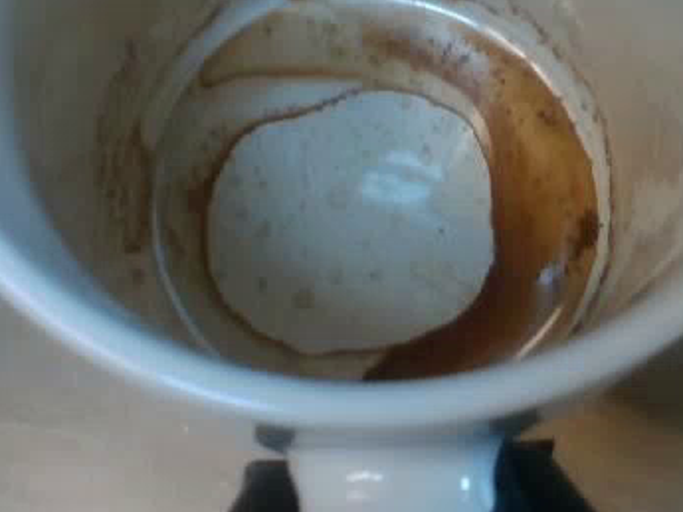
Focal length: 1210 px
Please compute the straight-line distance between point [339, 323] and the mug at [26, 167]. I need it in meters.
0.05 m.

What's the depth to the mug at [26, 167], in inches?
5 in.

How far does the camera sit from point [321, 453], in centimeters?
10 cm.

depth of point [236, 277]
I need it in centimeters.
16 cm.

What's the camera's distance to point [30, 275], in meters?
0.09 m.

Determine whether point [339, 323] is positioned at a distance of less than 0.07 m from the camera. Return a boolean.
False

